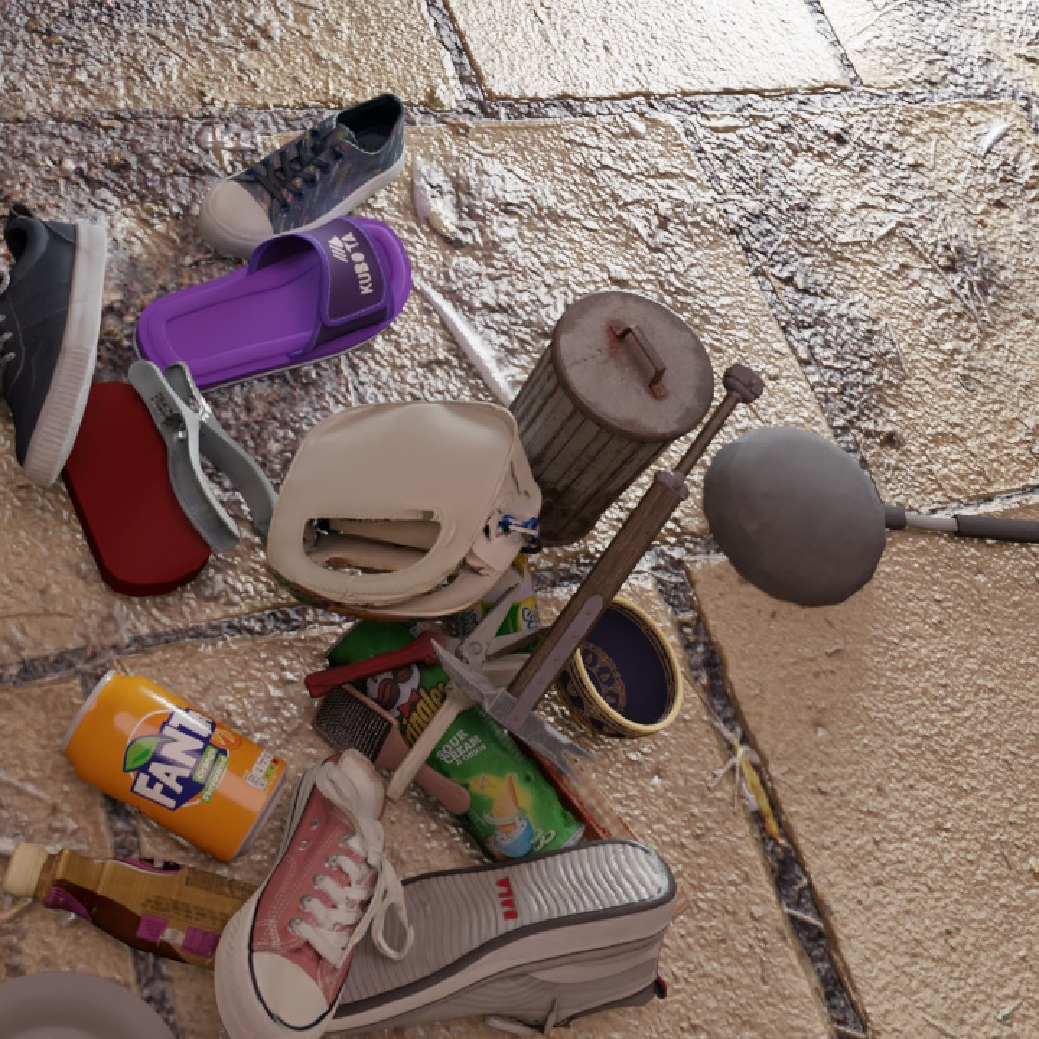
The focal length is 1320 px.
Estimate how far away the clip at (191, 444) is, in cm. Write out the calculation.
Edges: (133, 362), (261, 537)
Actual span ~ 16.1 cm
Span in pixels = sqrt((261 - 133)**2 + (537 - 362)**2) = 217 px
Distance = focal length * actual span / span in pixels = 1320 * 16.1 / 217 = 97.9 cm
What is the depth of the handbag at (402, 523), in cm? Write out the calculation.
Edges: (273, 511), (540, 509)
Actual span ~ 19.8 cm
Span in pixels = sqrt((540 - 273)**2 + (511 - 509)**2) = 267 px
Distance = focal length * actual span / span in pixels = 1320 * 19.8 / 267 = 97.9 cm
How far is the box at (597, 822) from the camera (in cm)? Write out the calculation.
Edges: (534, 747), (674, 919)
Actual span ~ 16.4 cm
Span in pixels = sqrt((674 - 534)**2 + (919 - 747)**2) = 222 px
Distance = focal length * actual span / span in pixels = 1320 * 16.4 / 222 = 97.5 cm
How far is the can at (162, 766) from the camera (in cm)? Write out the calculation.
Edges: (80, 706), (268, 818)
Actual span ~ 14.8 cm
Span in pixels = sqrt((268 - 80)**2 + (818 - 706)**2) = 219 px
Distance = focal length * actual span / span in pixels = 1320 * 14.8 / 219 = 89.2 cm
